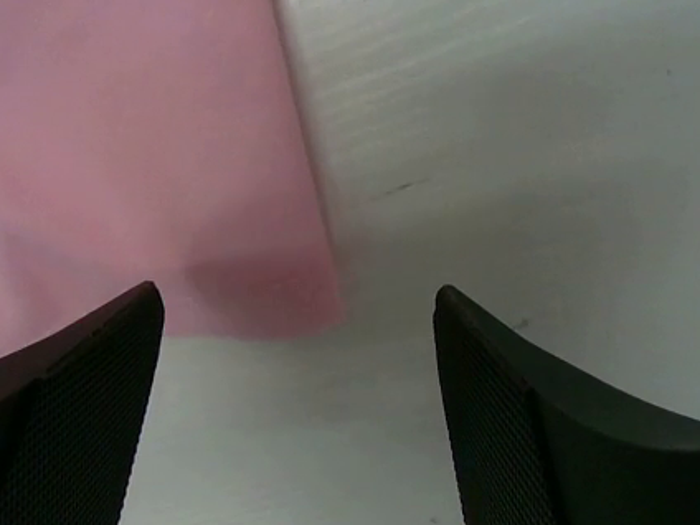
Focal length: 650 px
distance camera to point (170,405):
20.2 centimeters
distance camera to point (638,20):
14.0 centimeters
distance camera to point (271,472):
21.2 centimeters
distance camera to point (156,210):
17.0 centimeters
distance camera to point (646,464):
5.6 centimeters
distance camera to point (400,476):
20.7 centimeters
